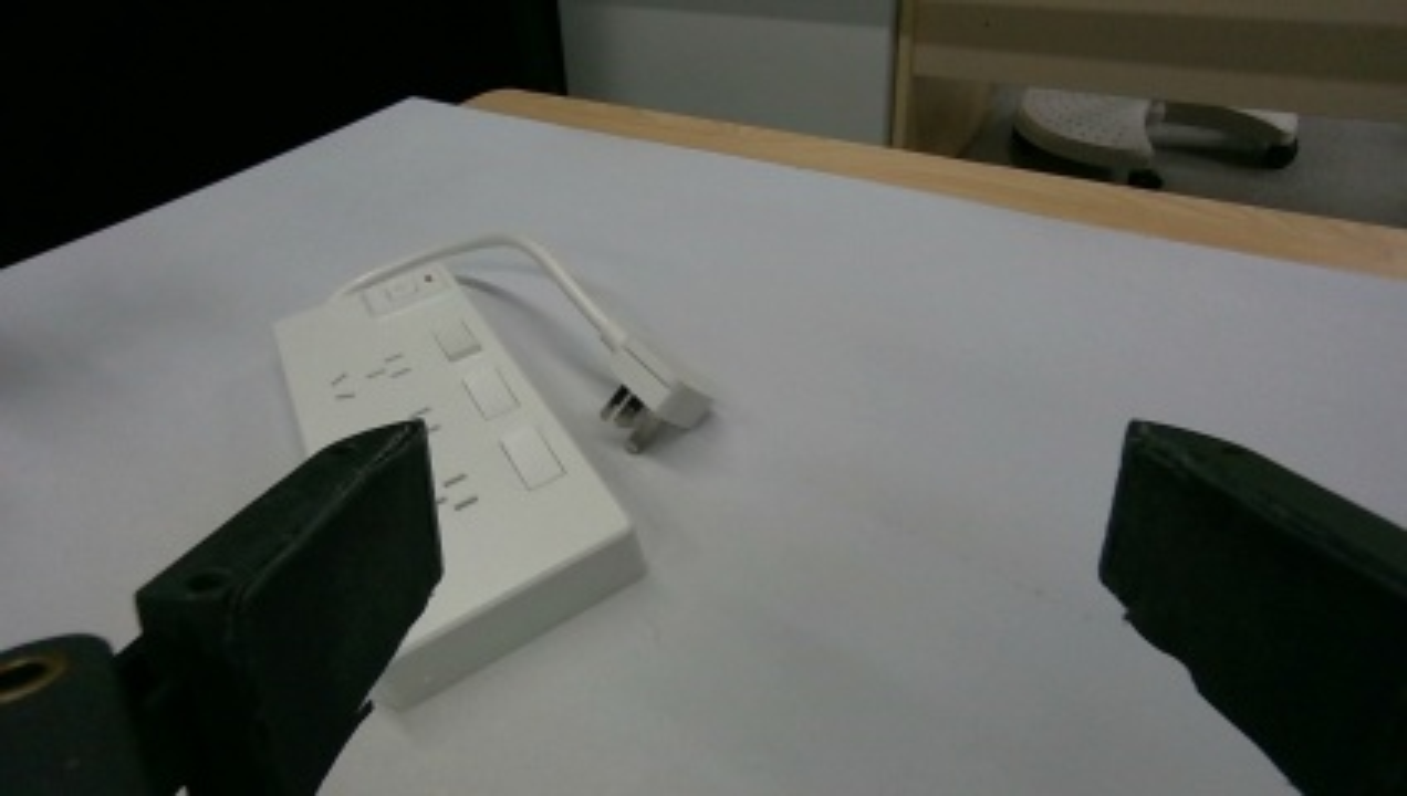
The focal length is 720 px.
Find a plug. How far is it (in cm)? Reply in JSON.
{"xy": [658, 399], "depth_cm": 26.2}
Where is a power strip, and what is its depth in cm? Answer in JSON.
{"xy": [393, 353], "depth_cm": 30.8}
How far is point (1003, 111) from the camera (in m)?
1.86
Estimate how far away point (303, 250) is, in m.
0.44
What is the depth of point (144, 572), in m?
0.26
